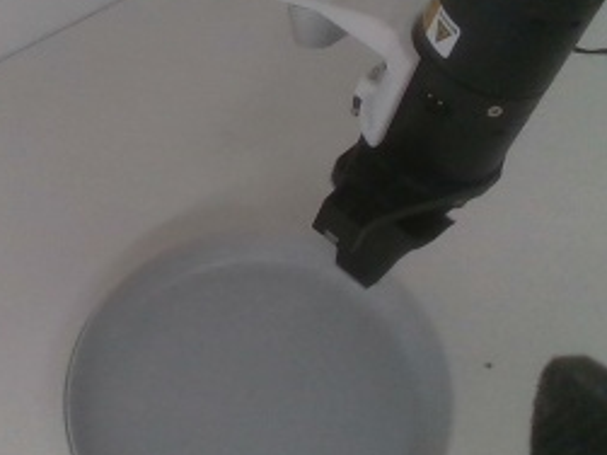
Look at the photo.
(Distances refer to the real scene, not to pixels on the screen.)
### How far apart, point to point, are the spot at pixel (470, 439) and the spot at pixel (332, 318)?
About 93 mm

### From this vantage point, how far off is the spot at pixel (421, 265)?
About 640 mm

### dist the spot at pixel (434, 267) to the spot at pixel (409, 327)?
About 52 mm

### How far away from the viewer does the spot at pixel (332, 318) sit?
About 607 mm

